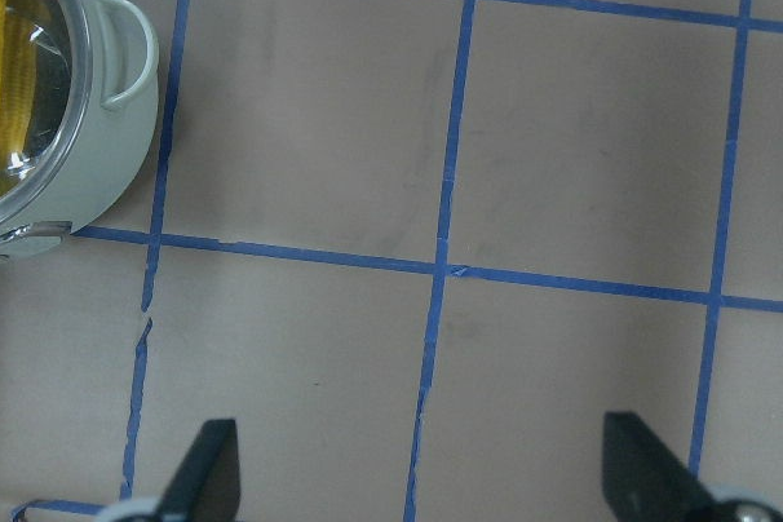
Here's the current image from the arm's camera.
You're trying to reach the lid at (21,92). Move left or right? left
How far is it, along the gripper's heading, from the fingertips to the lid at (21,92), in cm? approx. 31.4 centimeters
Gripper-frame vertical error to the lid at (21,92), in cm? 12.0 centimeters up
